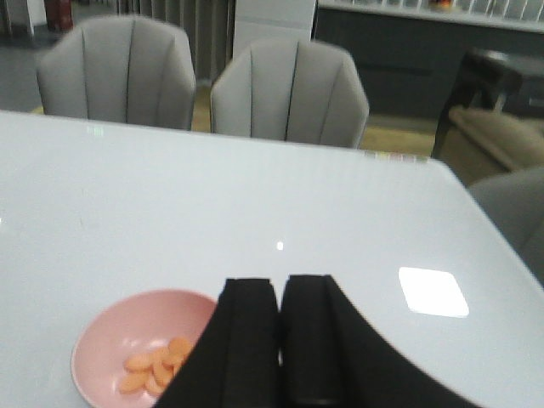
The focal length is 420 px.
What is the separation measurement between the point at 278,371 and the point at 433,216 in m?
0.673

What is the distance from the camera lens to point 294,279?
113 millimetres

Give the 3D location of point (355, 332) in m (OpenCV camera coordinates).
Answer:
(0.018, 0.029, 0.089)

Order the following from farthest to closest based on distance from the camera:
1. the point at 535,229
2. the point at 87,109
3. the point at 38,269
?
the point at 87,109 → the point at 535,229 → the point at 38,269

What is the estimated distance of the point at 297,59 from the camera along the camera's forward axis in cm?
133.9

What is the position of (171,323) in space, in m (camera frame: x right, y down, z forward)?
(-0.095, 0.125, 0.407)

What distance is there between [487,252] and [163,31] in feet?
3.814

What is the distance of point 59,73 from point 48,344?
112.0cm

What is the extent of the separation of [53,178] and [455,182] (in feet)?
2.393

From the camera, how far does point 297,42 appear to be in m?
1.349

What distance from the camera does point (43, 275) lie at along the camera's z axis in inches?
19.11

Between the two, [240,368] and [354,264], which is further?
[354,264]

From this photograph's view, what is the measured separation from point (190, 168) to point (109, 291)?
1.091ft

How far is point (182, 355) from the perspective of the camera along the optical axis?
1.255ft

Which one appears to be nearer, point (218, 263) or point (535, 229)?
point (218, 263)

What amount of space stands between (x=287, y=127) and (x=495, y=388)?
3.484ft

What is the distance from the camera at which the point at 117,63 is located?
137.5 centimetres

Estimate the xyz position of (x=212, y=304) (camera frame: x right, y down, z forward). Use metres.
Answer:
(-0.054, 0.103, 0.391)

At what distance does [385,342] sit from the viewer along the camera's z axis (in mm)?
86

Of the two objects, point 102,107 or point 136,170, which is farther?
point 102,107

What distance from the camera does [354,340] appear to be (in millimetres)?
86

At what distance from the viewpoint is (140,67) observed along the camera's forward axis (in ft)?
4.501

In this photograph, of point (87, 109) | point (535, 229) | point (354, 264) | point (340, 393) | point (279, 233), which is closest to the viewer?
point (340, 393)
